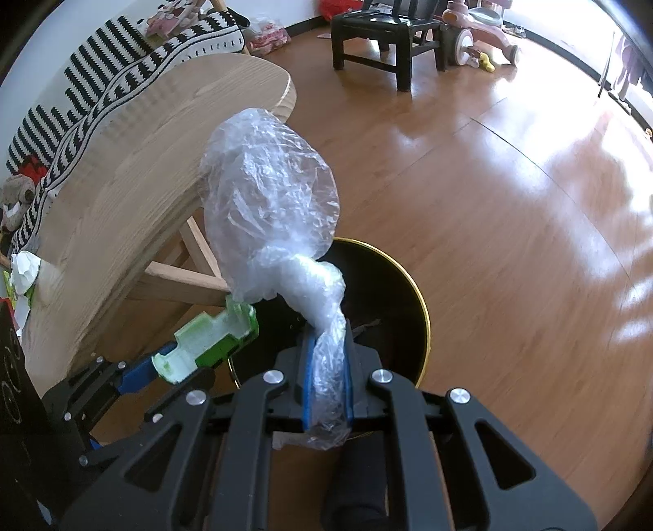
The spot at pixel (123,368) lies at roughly 118 mm from the camera.
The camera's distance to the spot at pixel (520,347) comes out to 441 mm.
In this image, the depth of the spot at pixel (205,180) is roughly 131 mm.
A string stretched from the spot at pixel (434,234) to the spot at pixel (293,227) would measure 536 mm.
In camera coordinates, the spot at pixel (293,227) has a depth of 118 mm.
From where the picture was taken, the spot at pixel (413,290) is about 274 mm away.
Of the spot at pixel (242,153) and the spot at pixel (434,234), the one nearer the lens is the spot at pixel (242,153).
